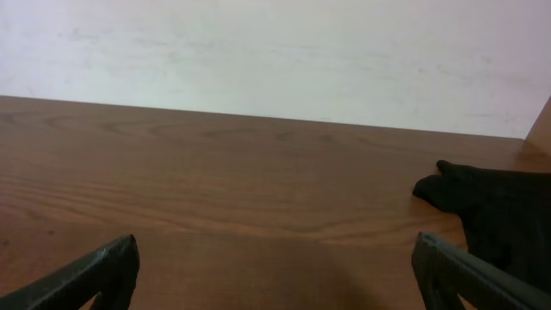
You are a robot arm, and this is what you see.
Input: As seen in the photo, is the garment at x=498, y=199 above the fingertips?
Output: yes
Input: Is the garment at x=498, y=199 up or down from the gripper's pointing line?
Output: down
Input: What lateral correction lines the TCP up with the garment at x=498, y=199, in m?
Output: right by 0.304 m
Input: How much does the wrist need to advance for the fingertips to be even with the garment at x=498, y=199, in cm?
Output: 24.7 cm
